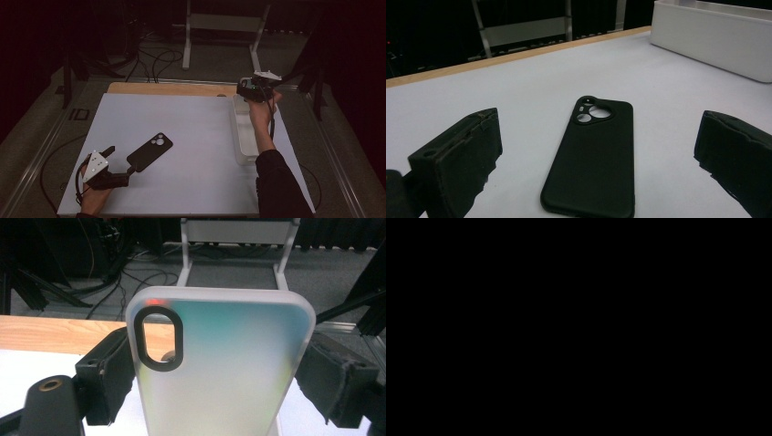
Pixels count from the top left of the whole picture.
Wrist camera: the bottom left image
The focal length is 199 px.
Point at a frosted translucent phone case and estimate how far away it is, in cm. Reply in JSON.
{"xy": [220, 368], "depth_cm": 8.0}
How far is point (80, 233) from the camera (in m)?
1.218
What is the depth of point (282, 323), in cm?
7.0
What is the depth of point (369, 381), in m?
0.063
